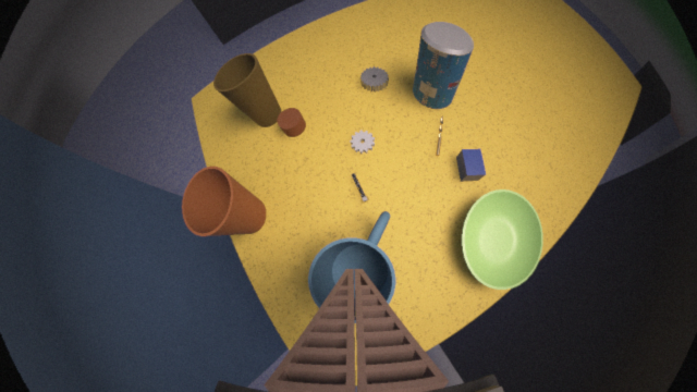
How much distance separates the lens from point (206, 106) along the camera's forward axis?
0.39 m

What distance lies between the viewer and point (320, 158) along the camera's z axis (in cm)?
32.4

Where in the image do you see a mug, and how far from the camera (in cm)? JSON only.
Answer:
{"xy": [353, 260], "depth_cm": 28.2}

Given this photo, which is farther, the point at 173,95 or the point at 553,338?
the point at 173,95

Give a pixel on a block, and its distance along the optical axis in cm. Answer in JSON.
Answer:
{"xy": [471, 164], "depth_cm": 26.7}

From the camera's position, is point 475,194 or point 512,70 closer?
point 475,194

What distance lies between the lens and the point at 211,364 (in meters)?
0.39

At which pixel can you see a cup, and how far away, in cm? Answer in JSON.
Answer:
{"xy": [215, 203], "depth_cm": 27.6}

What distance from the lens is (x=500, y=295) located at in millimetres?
247

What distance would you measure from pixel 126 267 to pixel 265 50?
22.10 inches

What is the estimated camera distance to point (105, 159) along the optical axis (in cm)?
141.9

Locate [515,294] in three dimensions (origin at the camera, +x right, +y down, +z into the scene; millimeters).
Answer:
(600, 354, 632)

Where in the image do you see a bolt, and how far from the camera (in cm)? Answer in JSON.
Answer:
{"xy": [359, 188], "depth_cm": 29.9}

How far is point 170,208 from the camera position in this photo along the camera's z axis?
582 mm

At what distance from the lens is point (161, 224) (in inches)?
20.08

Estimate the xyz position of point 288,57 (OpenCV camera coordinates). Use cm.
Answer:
(-11.8, -27.1, 38.8)

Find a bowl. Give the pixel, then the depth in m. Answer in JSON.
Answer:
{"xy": [502, 240], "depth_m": 0.261}

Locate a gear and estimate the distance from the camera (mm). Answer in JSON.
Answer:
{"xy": [363, 145], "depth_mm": 313}

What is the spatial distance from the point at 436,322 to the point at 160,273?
1.965 ft

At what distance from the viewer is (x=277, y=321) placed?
277mm

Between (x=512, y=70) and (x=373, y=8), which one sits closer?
(x=512, y=70)

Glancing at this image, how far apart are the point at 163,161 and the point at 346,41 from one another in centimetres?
151.1

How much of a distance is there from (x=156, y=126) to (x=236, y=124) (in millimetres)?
1685
